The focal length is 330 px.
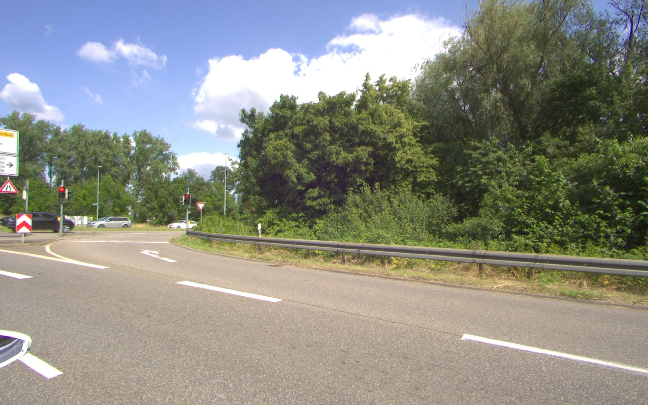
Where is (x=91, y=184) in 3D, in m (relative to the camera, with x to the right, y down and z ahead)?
(-53.16, -5.33, 75.54)

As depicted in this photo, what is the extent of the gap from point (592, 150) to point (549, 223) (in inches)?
157

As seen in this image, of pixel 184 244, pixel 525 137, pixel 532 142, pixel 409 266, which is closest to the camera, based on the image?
pixel 409 266

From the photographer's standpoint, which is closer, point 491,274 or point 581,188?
point 491,274

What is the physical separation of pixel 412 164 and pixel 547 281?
16.3 m

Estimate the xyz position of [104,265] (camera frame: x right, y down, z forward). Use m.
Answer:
(-6.23, 1.54, 9.37)

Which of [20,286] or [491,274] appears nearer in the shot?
[20,286]

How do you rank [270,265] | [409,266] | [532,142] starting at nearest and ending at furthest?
[409,266]
[270,265]
[532,142]

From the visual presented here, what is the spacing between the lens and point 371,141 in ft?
76.4

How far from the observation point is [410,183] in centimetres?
2467

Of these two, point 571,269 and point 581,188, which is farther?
point 581,188

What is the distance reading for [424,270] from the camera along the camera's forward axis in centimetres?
909

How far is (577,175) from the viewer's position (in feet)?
36.7

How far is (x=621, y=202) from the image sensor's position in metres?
9.40

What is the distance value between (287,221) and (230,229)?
3.89 metres

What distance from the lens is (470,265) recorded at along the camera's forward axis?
9.21m

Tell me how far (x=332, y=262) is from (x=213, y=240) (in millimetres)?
7492

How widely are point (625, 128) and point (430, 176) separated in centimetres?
1200

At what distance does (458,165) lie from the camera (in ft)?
80.7

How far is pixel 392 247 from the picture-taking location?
9300mm

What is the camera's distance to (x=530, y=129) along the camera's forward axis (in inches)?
876

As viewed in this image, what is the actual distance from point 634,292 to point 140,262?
41.9 feet

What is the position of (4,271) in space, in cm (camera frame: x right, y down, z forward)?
(-791, 148, 820)
